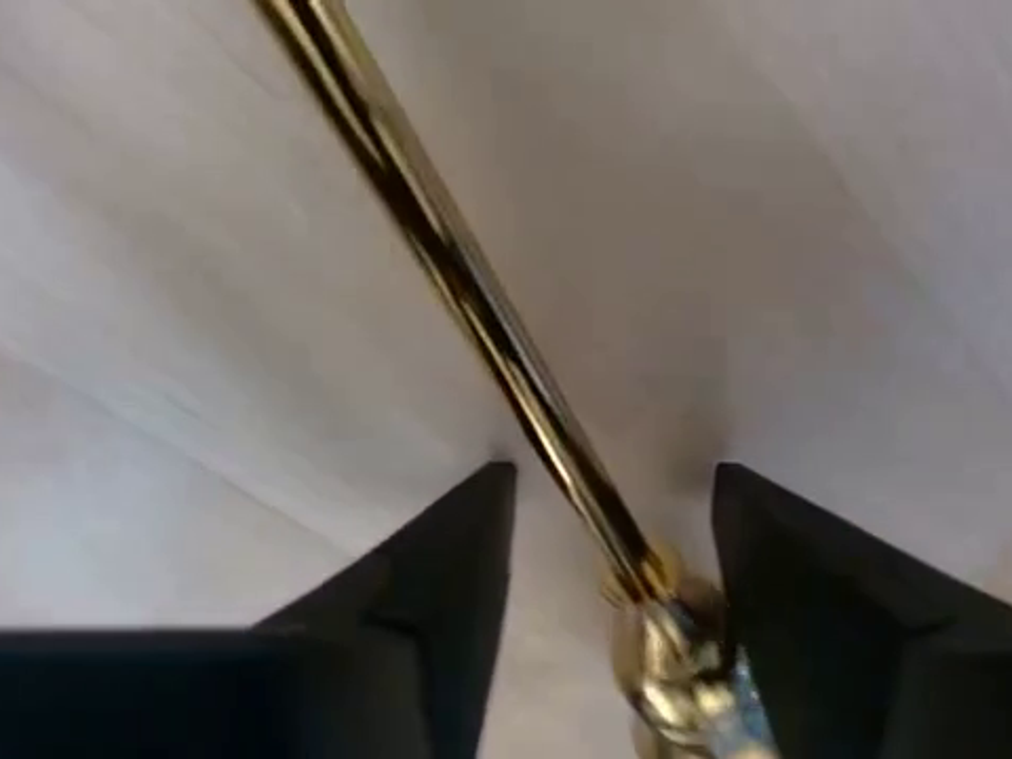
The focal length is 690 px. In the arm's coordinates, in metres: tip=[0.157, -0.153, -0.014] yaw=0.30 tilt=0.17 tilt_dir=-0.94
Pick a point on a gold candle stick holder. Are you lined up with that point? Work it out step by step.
Gold candle stick holder: pixel (498, 348)
Spot straight below the gripper: (622, 493)
Gap right in the picture ≈ -0.018 m
Gap up in the picture ≈ 0.030 m
Picture right, in the arm's axes = (cos(yaw), sin(yaw)) = (cos(0.30), sin(0.30)) = (0.955, 0.296)
Picture up, in the arm's axes = (-sin(yaw), cos(yaw)) = (-0.296, 0.955)
Move = gap right * picture right + gap up * picture up = -0.018 * (0.955, 0.296) + 0.030 * (-0.296, 0.955) = (-0.026, 0.023) m
Target = tip + move = (0.157, -0.153) + (-0.026, 0.023) = (0.131, -0.130) m
Distance to move = sqrt((-0.026)^2 + 0.023^2) = 0.035 m
Lined up (within 0.02 m)? 0.035 >= 0.02, so no
